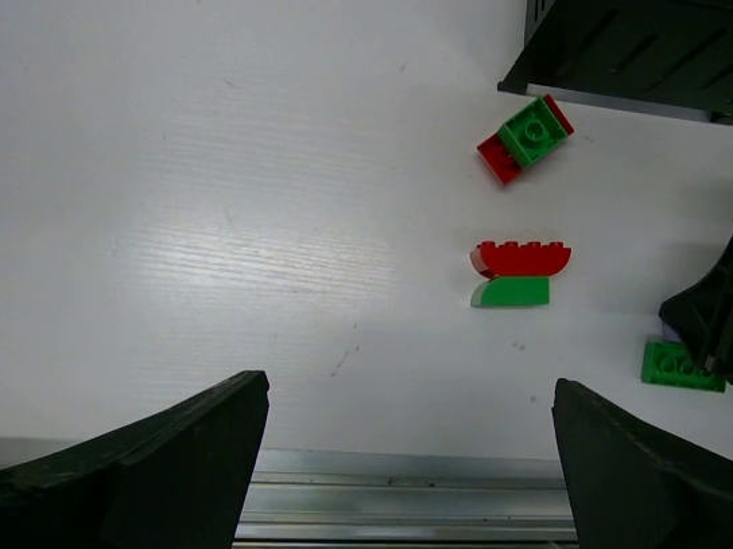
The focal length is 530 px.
To line up with the gripper, the green brick @ (534, 131) should be shifted sideways, as seen in the image, to the left.
To line the green lego @ (507, 289) up with the gripper, the robot's other arm would have to move it in this image to the left.
Looking at the image, the red lego @ (504, 167) is positioned relative to the green lego @ (507, 289) in this vertical direction: up.
As seen in the photo, from the gripper the red lego @ (504, 167) is off to the right.
Vertical direction in the photo, the green lego @ (507, 289) to the green brick @ (534, 131): up.
